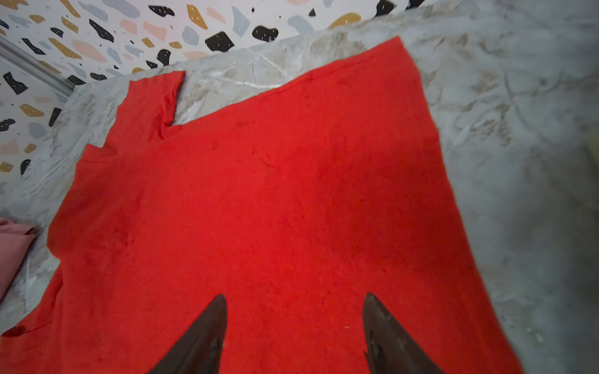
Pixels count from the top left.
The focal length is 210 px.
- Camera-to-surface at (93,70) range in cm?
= 53.2
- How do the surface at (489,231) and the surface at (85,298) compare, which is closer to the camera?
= surface at (489,231)
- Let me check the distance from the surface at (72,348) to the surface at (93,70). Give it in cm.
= 58.4
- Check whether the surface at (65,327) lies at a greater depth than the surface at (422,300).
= Yes
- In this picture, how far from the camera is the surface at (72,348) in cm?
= 26.2
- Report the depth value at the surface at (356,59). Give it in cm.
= 28.1
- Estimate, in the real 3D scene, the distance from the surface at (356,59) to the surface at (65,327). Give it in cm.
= 50.8
